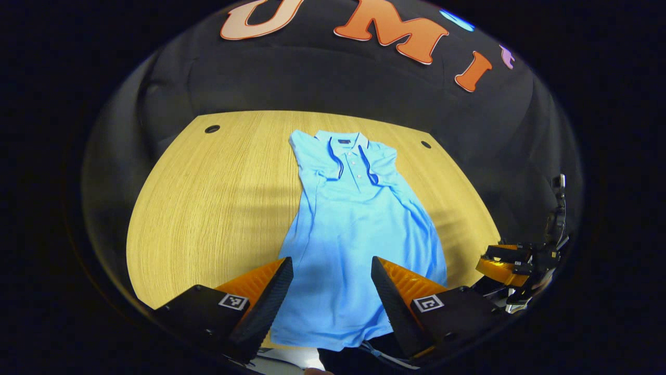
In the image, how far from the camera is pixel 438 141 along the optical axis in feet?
2.406

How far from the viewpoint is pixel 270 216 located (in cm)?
28.5

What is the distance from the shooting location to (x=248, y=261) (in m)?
0.220

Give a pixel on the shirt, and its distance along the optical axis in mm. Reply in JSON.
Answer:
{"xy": [359, 224], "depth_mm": 303}

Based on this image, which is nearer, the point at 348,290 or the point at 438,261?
the point at 348,290

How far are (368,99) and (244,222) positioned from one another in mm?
618

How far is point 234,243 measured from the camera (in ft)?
0.763

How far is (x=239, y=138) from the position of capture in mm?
420

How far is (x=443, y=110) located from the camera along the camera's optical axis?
0.542m

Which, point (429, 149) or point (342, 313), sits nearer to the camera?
point (342, 313)

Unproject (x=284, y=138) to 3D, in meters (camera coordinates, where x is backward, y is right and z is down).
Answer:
(-0.456, -0.143, -0.172)

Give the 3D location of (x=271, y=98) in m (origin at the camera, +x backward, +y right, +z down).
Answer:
(-0.505, -0.229, -0.388)

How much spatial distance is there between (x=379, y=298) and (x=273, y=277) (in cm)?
20.4

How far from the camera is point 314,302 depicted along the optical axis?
194 millimetres

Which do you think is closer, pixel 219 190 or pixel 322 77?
pixel 219 190

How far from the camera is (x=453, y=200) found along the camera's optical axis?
0.418m

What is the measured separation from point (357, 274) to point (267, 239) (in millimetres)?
164

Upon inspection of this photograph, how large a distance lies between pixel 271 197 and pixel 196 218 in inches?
6.63
